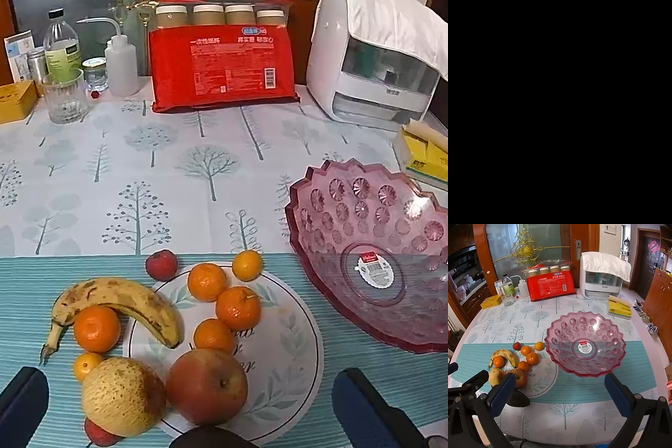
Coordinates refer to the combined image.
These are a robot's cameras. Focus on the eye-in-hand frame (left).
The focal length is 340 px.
Quick one: is the red apple at (207, 386) under 4.3cm wide?
=> no
Quick check: how far is the banana at (121, 301) from the red apple at (207, 386)? In cm, please.
=> 12.7cm
Between the white appliance at (382, 55) and the red apple at (207, 386), which is at greater depth?
=> the white appliance
